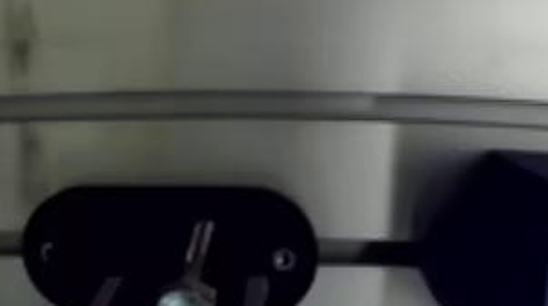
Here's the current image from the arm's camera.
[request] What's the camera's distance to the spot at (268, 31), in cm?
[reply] 23.1cm
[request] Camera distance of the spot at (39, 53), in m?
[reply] 0.237m
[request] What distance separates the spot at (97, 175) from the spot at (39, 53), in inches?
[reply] 1.9in
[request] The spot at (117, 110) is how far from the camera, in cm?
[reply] 24.3cm
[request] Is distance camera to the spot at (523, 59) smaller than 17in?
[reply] yep
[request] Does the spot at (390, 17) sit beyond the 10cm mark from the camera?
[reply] yep
